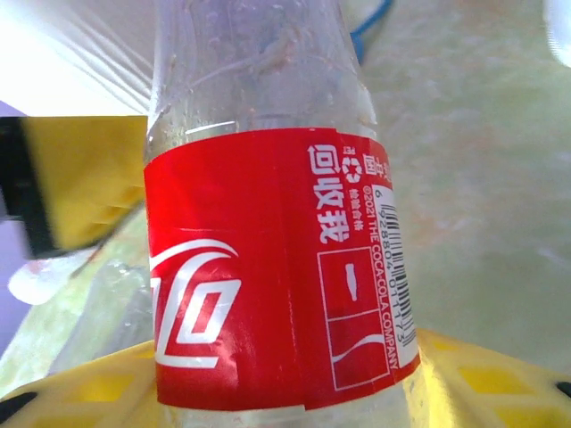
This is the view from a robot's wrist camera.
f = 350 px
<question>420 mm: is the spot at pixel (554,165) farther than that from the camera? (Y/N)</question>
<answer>N</answer>
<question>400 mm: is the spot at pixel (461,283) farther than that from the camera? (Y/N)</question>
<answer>N</answer>
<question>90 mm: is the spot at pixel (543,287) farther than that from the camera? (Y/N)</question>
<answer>Y</answer>
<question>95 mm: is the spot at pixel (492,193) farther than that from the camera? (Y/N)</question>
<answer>Y</answer>
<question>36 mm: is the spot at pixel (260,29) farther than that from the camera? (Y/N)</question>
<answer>Y</answer>
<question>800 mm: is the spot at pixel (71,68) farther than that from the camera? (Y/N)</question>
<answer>N</answer>
